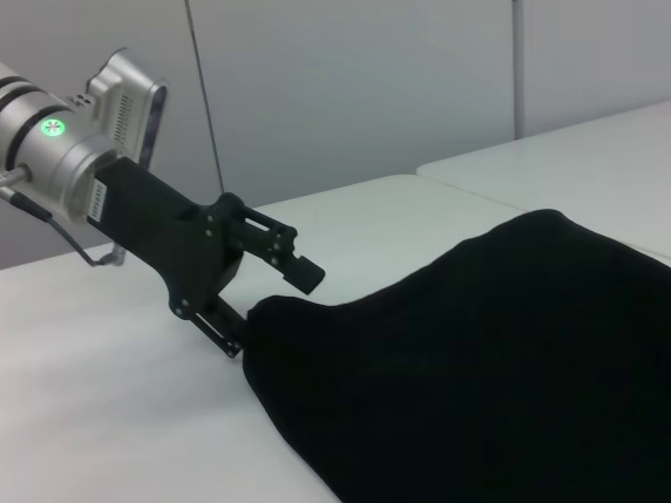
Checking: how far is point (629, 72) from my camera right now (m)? 0.984
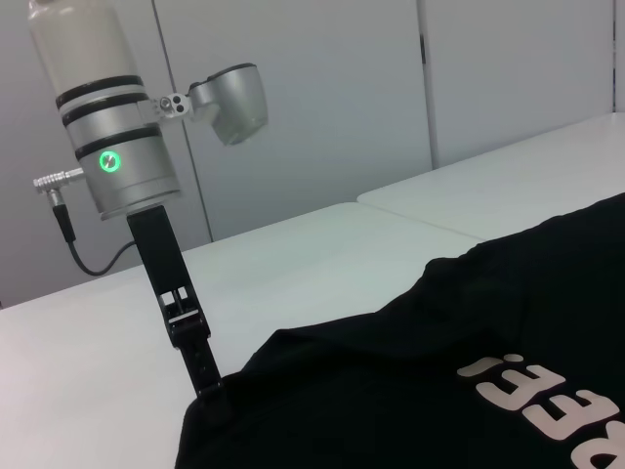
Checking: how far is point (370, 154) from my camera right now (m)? 0.970
